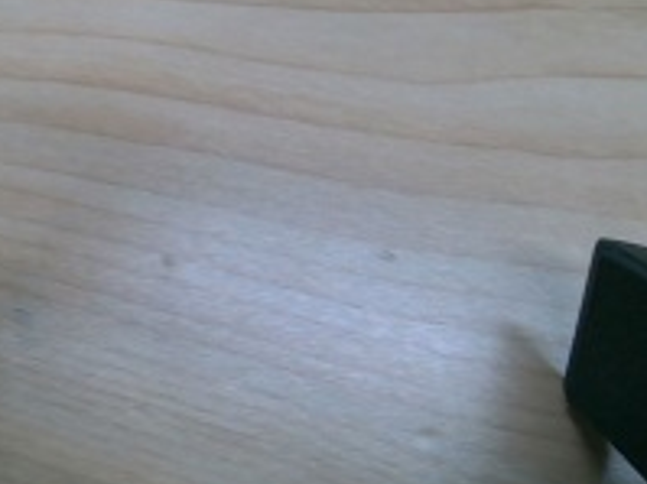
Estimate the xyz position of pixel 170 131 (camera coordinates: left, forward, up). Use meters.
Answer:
(0.025, 0.112, 0.018)

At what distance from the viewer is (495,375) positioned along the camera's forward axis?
0.102m

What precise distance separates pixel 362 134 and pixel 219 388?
0.157 feet

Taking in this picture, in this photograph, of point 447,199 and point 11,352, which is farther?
point 447,199

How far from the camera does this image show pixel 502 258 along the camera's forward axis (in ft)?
0.365

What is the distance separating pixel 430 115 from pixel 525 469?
0.057m

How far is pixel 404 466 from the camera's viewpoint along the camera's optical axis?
9.5cm

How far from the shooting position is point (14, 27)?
117 millimetres

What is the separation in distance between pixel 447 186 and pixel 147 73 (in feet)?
0.172

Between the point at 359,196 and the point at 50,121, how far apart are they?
5.1 cm

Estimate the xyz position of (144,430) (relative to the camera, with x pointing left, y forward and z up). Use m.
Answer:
(0.024, 0.091, -0.025)

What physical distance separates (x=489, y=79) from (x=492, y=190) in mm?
22

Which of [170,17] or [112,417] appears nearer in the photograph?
[112,417]

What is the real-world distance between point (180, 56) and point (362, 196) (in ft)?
0.130

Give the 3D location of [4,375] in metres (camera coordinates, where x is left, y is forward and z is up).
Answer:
(0.043, 0.091, -0.018)

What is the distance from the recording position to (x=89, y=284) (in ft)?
0.323

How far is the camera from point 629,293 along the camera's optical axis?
84 millimetres

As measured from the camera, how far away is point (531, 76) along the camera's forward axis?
0.128 m

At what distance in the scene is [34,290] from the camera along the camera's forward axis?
97 mm

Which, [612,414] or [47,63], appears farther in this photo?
[47,63]

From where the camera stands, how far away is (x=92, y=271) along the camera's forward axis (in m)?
0.099
